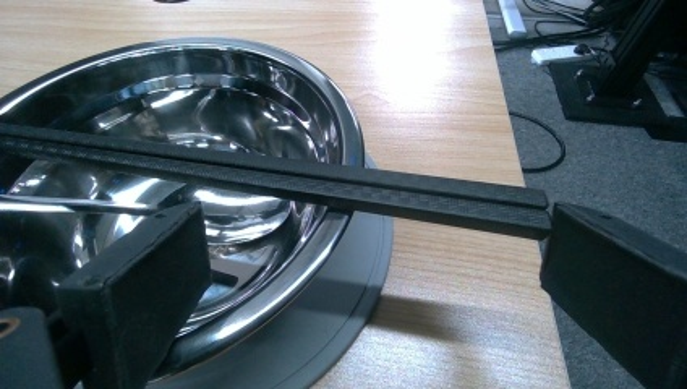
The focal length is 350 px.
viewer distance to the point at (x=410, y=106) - 0.200 m.
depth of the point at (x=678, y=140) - 1.040 m.
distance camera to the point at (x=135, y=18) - 0.267 m.
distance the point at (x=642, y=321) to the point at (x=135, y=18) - 0.335 m.
